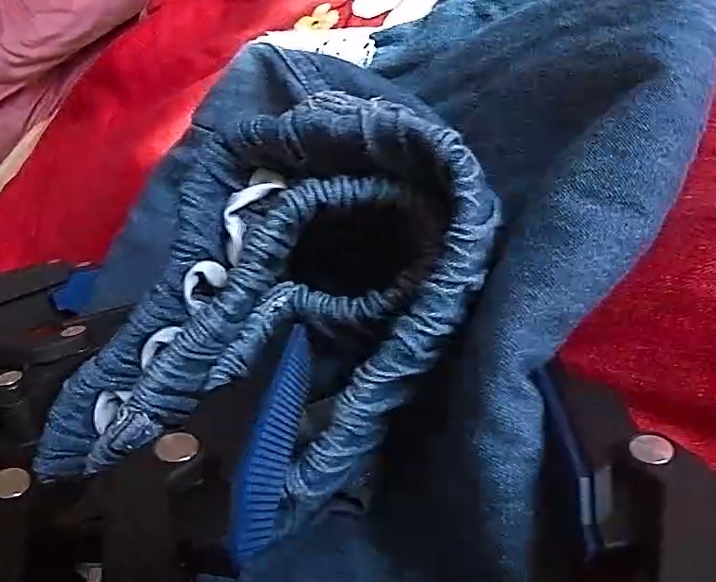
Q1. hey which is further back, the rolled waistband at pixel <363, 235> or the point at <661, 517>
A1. The rolled waistband at pixel <363, 235>.

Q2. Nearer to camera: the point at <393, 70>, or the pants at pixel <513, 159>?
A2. The pants at pixel <513, 159>.

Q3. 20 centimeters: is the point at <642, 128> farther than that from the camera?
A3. No.

